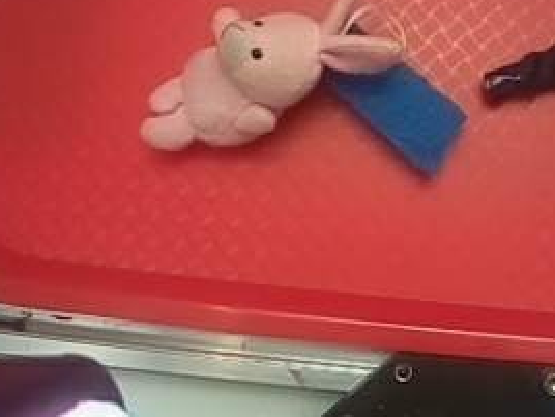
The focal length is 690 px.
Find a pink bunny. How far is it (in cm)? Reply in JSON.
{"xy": [264, 63], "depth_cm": 24.9}
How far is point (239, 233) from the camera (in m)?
0.29
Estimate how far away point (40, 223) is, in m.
0.29
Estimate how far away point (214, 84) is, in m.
0.27
